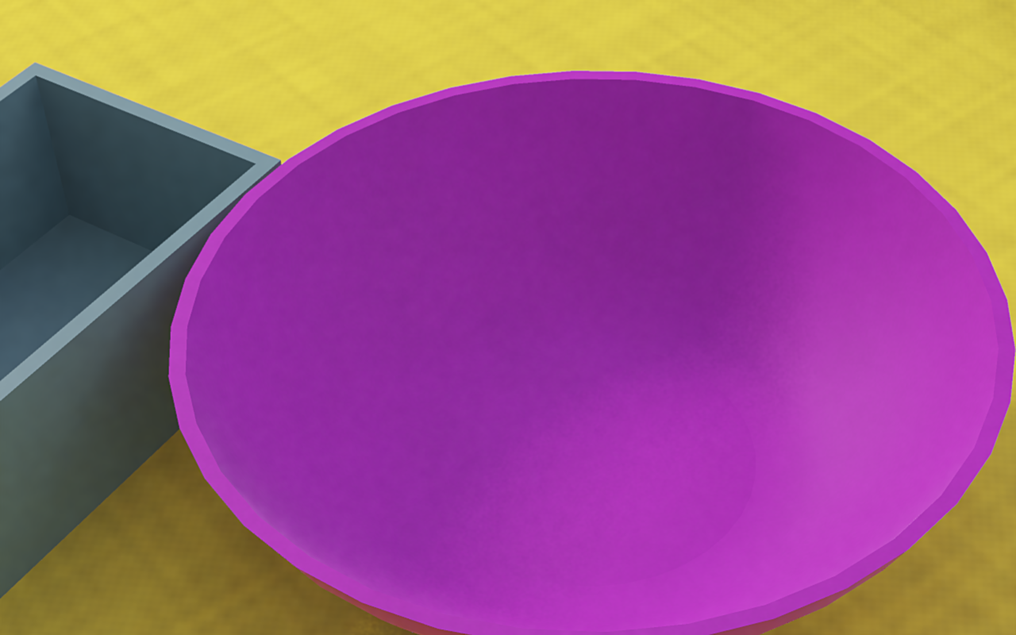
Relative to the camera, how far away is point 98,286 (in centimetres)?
43.2

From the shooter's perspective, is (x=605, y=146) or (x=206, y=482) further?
(x=605, y=146)

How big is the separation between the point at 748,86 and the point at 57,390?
20.0 centimetres

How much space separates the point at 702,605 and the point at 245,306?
0.106 m

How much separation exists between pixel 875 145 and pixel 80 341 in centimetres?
16.2

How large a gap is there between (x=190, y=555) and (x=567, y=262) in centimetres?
10.3

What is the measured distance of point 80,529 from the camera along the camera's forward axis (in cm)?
38.3

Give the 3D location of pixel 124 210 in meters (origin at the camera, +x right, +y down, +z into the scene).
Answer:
(-0.086, -0.024, 0.437)

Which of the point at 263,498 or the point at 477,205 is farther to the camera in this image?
the point at 477,205

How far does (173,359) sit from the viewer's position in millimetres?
356

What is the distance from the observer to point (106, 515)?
38.6 centimetres

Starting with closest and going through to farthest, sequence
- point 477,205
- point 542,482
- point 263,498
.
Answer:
point 263,498 < point 542,482 < point 477,205

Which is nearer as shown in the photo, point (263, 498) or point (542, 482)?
point (263, 498)

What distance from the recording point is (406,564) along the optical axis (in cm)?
36.4

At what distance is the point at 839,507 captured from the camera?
1.198 feet

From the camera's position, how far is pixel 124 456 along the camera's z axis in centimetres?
38.9

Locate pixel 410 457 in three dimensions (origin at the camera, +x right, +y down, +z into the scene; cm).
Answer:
(-1.9, 2.8, 38.8)

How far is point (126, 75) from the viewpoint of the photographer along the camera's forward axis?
0.497 meters

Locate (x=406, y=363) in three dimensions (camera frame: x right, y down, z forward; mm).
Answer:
(-21, 9, 405)

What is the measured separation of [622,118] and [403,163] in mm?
48

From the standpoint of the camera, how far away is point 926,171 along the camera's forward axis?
456 millimetres

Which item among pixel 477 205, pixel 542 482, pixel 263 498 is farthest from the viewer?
pixel 477 205

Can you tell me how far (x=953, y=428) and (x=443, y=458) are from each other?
10.0 centimetres
